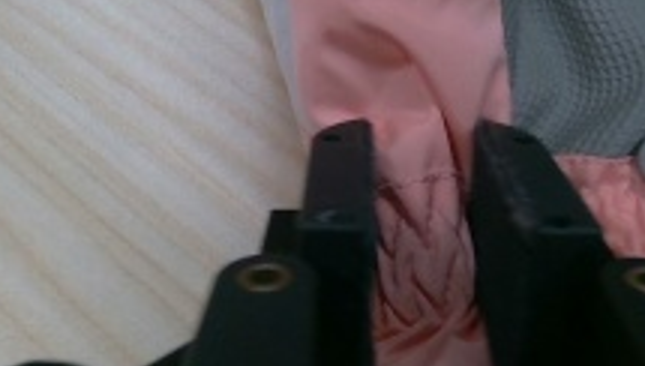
point (271,13) further from lens than point (298,34)
Answer: yes
how far is it point (298,34) to point (166,163)
Answer in m. Digits only.
Answer: 0.043
the depth at point (31,220) in m? Digits only.
Answer: 0.129
